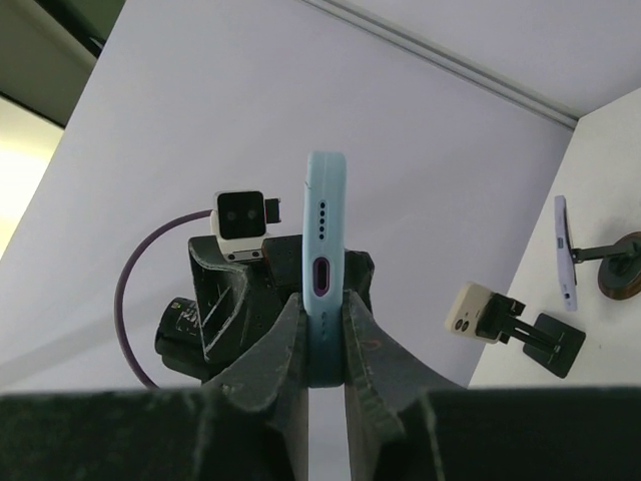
Input: Please compare point x=340, y=180 and point x=581, y=363 and say which is nearer to the camera.
a: point x=340, y=180
b: point x=581, y=363
Output: a
Input: Where along the depth axis is point x=489, y=137, counting from the camera?
a: 86.6 cm
b: 41.6 cm
Output: a
Input: Along the viewing direction, how far away is point x=230, y=293?
a: 56.6 cm
b: 112.8 cm
c: 28.4 cm
Output: c
Input: Of the two, point x=324, y=239 and point x=234, y=82, which is closest to the camera?
a: point x=324, y=239
b: point x=234, y=82
Output: a
Input: How far is point x=454, y=207 from where the picture was taken?
a: 148.8 cm
b: 85.9 cm
c: 257.9 cm
Output: b
Input: how far point x=230, y=293 from point x=340, y=180
a: 18.1 cm
b: 60.4 cm
c: 33.0 cm
Output: a
Input: Measure point x=234, y=82 to point x=489, y=137, straight line.
a: 52.4 cm
b: 76.5 cm
Output: a
Input: From point x=581, y=363, how far is point x=454, y=207?
a: 107.6 cm
b: 39.1 cm
c: 64.9 cm
Output: b
